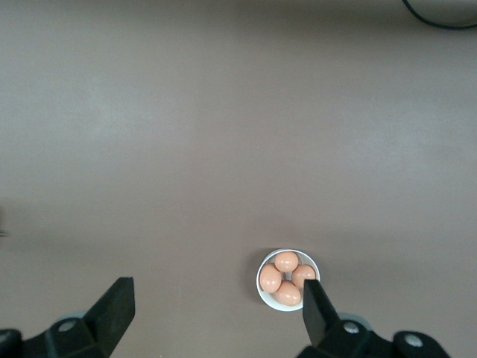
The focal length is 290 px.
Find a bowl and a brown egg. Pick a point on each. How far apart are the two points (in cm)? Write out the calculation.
Bowl: pixel (303, 259), depth ≈ 55.7 cm
Brown egg: pixel (270, 276), depth ≈ 53.2 cm
Offset in the image plane ≈ 7.1 cm
Depth offset = 55.7 - 53.2 = 2.5 cm
Total distance = sqrt(offset in the image plane^2 + depth offset^2) = sqrt(7.1^2 + 2.5^2) = 7.5 cm
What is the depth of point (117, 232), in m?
0.565
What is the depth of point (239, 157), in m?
0.558
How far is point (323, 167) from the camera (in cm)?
56.2
